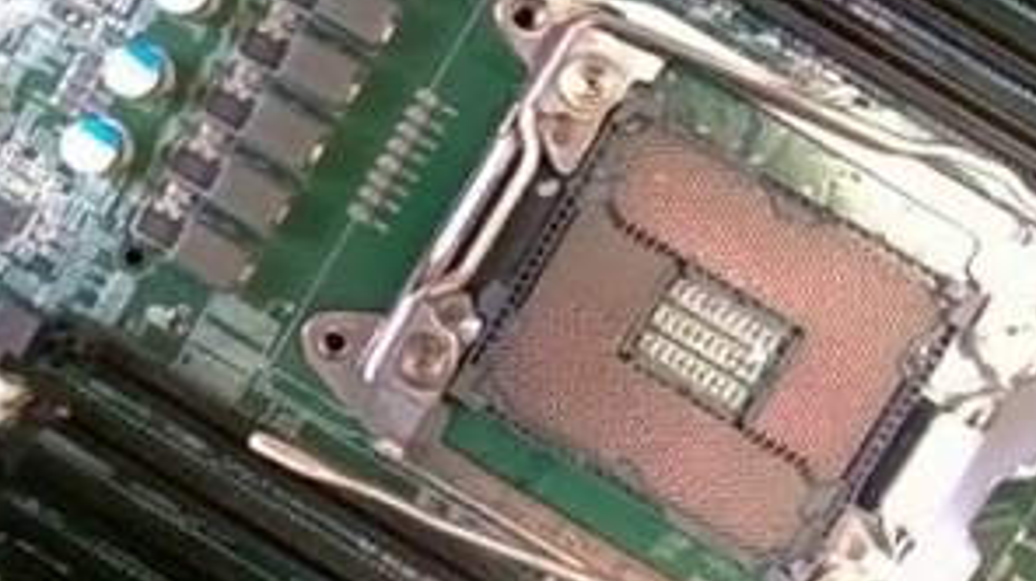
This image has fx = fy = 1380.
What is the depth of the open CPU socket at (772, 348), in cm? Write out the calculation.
True span ≈ 8.7 cm
Opposite edges: (459, 196), (1032, 474)
Apparent span = √((1032 − 459)² + (474 − 196)²) = 637 px
Distance from the camera = focal length × true span ÷ apparent span = 1380 × 8.7 ÷ 637 = 18.8 cm
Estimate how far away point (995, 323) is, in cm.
19.6
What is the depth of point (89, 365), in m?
0.203
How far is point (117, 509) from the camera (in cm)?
20.5
